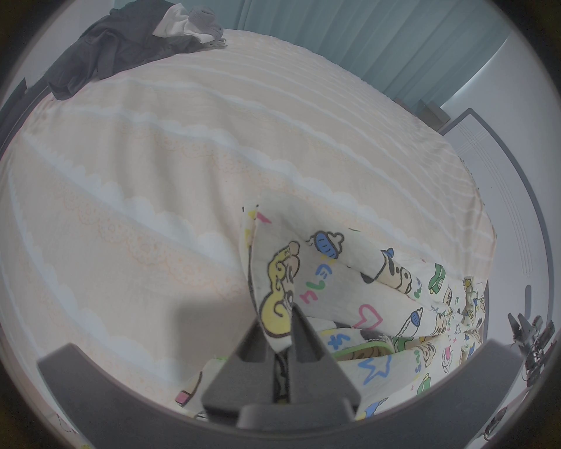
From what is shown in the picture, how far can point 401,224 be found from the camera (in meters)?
0.146

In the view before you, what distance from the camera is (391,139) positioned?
0.253 meters

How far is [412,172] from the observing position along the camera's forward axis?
0.228m

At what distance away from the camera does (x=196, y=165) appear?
9.5cm

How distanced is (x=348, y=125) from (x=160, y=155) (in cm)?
24.3

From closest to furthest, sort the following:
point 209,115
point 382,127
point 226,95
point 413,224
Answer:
point 209,115, point 226,95, point 413,224, point 382,127

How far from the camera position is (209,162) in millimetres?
99

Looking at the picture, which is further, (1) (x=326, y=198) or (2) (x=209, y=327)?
(1) (x=326, y=198)

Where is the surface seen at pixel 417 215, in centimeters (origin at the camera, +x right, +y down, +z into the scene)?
(20.0, -1.3, 17.2)

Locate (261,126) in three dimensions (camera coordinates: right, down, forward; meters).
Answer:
(-0.018, -0.094, 0.129)

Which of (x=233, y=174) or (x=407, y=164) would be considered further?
(x=407, y=164)

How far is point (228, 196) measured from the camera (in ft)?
0.309

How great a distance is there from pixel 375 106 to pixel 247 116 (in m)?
0.482

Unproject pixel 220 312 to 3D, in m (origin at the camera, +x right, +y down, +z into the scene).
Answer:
(-0.031, 0.046, 0.070)

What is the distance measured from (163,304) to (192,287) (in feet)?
0.062

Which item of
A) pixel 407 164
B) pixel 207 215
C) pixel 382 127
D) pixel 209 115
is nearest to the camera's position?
pixel 207 215

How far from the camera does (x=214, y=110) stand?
121 millimetres

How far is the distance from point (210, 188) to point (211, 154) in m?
0.031

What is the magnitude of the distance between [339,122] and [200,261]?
9.60 inches

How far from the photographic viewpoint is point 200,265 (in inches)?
2.96

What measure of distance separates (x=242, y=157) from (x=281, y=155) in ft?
0.107

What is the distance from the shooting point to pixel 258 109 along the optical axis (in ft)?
0.459

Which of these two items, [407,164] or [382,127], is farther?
[382,127]
